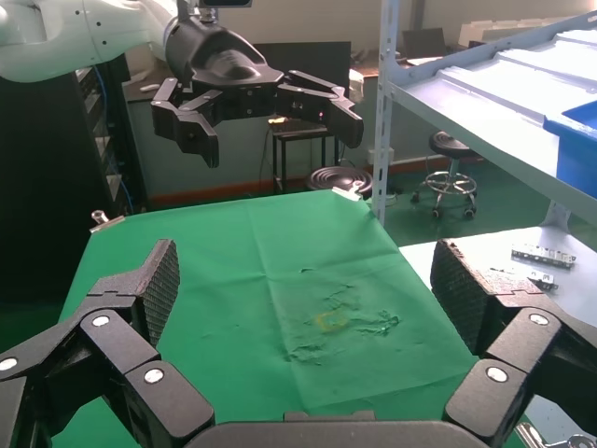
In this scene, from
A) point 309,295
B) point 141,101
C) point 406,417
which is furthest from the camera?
point 141,101

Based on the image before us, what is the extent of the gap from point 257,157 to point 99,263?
6.124ft

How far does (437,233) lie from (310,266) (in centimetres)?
173.9

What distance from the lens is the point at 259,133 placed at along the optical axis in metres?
2.463

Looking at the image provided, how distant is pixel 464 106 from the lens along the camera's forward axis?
0.588m

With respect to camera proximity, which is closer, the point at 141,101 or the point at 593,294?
the point at 593,294

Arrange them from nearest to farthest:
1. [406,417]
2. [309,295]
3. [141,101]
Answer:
[406,417]
[309,295]
[141,101]

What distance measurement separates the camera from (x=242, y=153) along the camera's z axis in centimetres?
249.9

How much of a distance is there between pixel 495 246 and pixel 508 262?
59 mm

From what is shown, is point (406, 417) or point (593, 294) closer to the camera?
point (406, 417)

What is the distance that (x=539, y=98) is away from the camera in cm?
55.2

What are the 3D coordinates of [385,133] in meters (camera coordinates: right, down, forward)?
(0.167, -0.175, 0.793)

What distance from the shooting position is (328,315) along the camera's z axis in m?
0.619

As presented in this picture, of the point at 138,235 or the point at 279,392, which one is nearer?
the point at 279,392

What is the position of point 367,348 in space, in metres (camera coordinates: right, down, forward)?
(0.094, 0.173, 0.565)

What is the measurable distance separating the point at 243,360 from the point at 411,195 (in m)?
2.298

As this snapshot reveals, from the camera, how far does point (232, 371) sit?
0.536 metres

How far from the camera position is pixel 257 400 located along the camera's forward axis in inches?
19.54

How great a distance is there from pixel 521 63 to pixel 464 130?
241 mm

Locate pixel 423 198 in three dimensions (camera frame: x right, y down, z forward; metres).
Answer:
(0.792, -0.164, 2.631)

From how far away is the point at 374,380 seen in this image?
520 mm

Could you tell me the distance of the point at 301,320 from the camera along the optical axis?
61.0cm

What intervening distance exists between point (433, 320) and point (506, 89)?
35.4 cm
